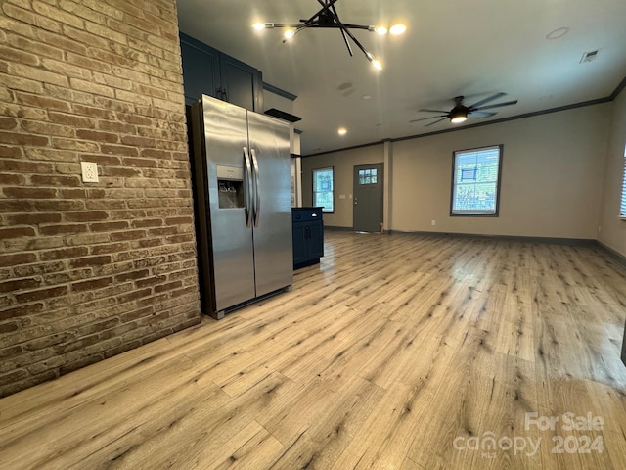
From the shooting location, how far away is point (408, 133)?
255 inches

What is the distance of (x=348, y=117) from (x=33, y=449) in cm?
578

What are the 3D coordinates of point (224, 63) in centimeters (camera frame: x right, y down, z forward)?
(-103, -200, 287)

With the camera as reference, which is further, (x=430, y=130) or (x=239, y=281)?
(x=430, y=130)

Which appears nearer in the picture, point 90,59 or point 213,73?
point 90,59

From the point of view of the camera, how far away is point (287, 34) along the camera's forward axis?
235 centimetres

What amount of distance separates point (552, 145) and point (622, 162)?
58.0 inches

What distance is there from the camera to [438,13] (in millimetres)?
2391

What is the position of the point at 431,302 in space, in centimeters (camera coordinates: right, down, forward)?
(115, 65, 239)

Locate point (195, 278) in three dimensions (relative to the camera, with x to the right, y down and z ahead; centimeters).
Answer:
(-98, 36, 204)

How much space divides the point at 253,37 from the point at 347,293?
3.00 metres

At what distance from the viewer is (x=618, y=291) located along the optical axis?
2.51 m

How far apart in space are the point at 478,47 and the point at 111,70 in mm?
3755

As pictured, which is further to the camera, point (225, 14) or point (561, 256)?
point (561, 256)

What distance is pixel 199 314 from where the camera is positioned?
2.06 m

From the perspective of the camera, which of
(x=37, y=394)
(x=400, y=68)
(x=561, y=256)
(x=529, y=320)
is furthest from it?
(x=561, y=256)

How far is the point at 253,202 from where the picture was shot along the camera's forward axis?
226cm

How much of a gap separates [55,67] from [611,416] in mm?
3280

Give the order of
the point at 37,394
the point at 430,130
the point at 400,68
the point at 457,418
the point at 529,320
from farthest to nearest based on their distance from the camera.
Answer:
the point at 430,130, the point at 400,68, the point at 529,320, the point at 37,394, the point at 457,418

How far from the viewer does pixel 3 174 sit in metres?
1.24

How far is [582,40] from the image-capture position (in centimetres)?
282

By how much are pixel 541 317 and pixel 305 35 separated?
138 inches

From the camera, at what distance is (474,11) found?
238 centimetres
